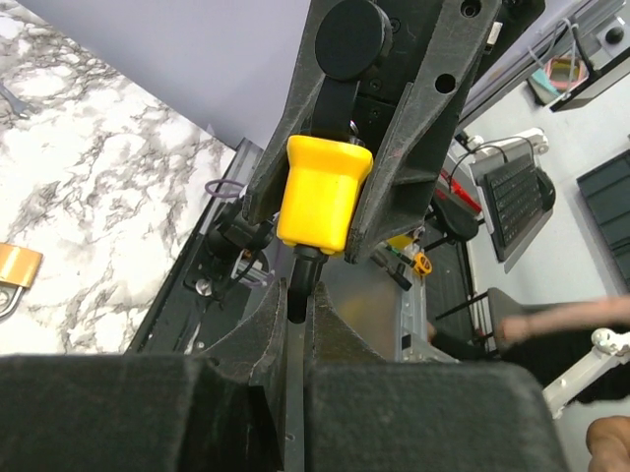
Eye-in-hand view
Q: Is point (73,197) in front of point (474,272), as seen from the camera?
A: yes
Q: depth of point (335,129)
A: That's 5.2in.
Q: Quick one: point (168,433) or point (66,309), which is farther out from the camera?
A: Point (66,309) lies farther out.
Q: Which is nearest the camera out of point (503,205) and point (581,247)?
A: Point (503,205) is in front.
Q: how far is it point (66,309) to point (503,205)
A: About 26.3in apart.
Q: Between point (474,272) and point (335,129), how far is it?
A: approx 116.7in
